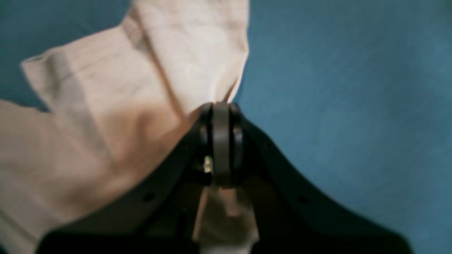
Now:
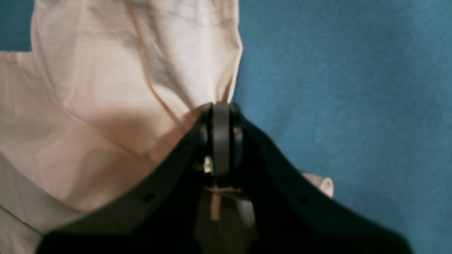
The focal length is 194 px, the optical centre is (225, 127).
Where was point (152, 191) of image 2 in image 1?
on the gripper
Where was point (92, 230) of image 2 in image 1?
on the gripper
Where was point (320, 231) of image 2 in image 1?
on the gripper
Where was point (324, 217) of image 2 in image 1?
on the gripper
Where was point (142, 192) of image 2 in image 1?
on the gripper
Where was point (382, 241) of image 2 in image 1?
on the gripper
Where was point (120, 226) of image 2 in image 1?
on the gripper
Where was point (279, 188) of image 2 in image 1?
on the gripper
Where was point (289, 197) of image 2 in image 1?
on the gripper
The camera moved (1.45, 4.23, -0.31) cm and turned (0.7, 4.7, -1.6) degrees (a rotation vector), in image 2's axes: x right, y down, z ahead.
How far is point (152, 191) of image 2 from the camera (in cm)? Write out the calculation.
In image 1: it moves with the camera, so can't triangulate
Depth by eye ≈ 6.1 cm
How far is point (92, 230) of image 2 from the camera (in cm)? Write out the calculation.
In image 1: it moves with the camera, so can't triangulate
Depth by eye ≈ 4.6 cm
